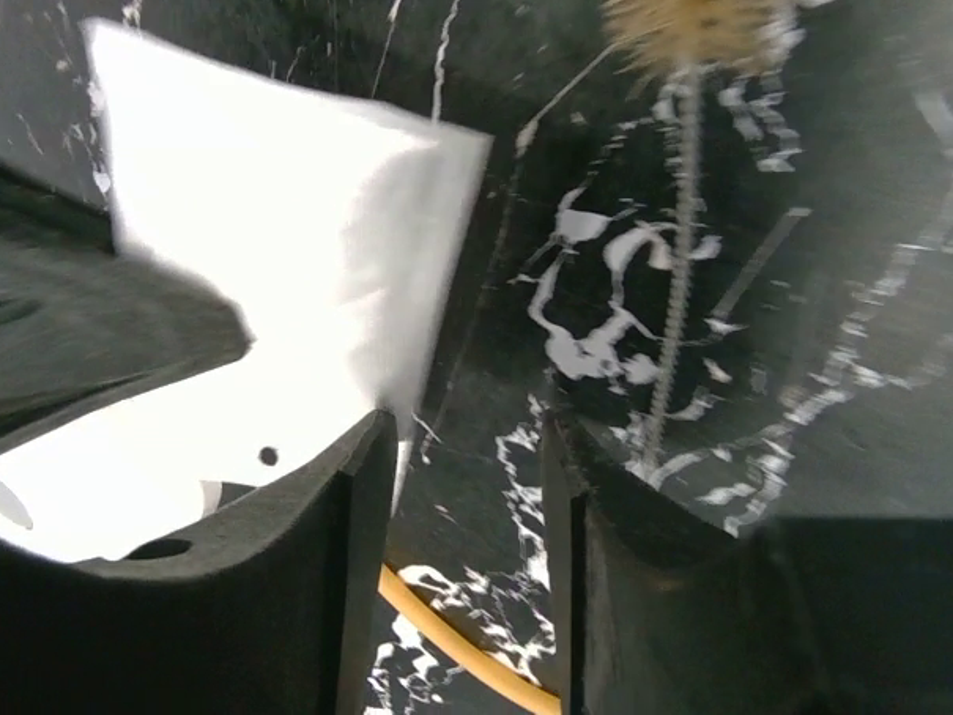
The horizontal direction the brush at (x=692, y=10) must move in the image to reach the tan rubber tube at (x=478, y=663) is left.
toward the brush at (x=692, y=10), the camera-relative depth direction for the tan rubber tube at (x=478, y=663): closer
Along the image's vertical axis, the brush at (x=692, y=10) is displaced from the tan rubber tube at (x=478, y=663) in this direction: up.
